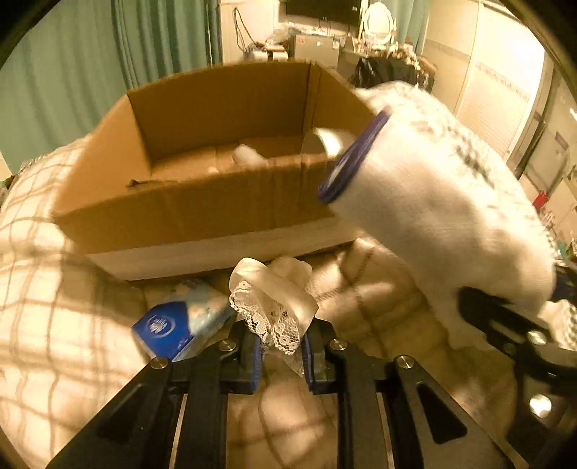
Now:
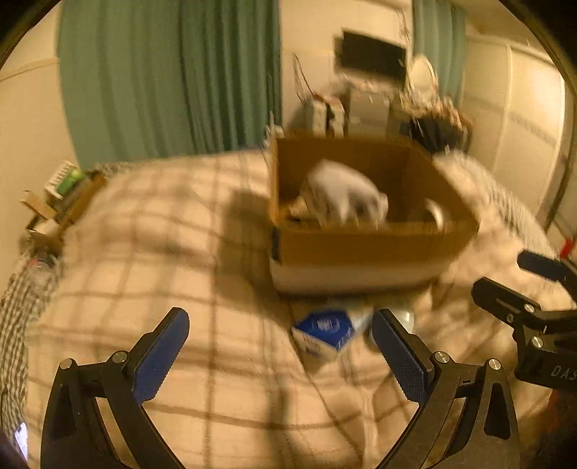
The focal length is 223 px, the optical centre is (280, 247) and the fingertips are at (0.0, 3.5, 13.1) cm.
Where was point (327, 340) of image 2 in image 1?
[157, 346]
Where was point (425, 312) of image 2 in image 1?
[330, 292]
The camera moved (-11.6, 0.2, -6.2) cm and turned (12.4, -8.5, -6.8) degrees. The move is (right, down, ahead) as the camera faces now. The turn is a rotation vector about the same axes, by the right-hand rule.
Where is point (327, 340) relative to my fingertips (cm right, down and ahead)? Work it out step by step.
Same point in image 1: (157, 346)
Lens distortion: too large to triangulate
Depth: about 17.7 cm
Right of the camera: about 4.1 cm
Down from the camera: about 8.1 cm
Offset = (right, down, depth) - fingertips = (4.1, 8.1, 17.7) - (0.0, 3.5, 13.1) = (4.1, 4.6, 4.6) cm
Would the fingertips close on that exact spot? no
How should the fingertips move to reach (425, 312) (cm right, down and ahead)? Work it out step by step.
Same point in image 1: (330, 292)
Lens distortion: too large to triangulate
Depth: about 21.4 cm
Right of the camera: about 17.2 cm
Down from the camera: about 7.7 cm
Offset = (right, down, depth) - fingertips = (17.2, 7.7, 21.4) - (0.0, 3.5, 13.1) = (17.2, 4.2, 8.3) cm
Would the fingertips close on that exact spot? no
